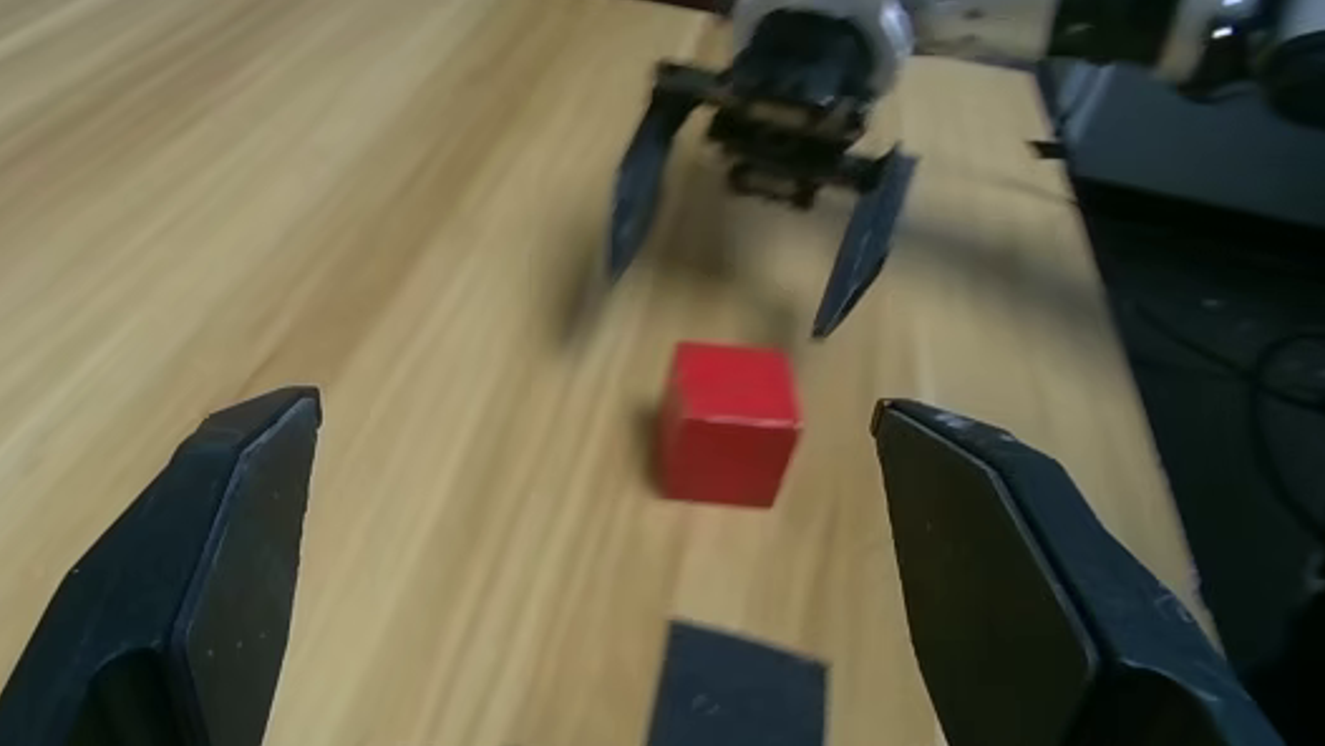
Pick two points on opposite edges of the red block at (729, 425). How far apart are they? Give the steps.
Real size ≈ 5.4 cm
Endpoints: (721, 504), (738, 348)
Apparent size = sqrt((738 - 721)^2 + (504 - 348)^2) = 157 px
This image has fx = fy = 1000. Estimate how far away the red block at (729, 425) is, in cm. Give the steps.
Distance = focal length * real size / apparent size = 1000 * 5.4 / 157 = 34.4 cm
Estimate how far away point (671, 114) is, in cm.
39.2
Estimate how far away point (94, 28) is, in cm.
61.9
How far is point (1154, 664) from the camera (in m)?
0.075
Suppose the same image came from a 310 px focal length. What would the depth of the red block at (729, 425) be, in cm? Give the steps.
Distance = focal length * real size / apparent size = 310 * 5.4 / 157 = 10.7 cm
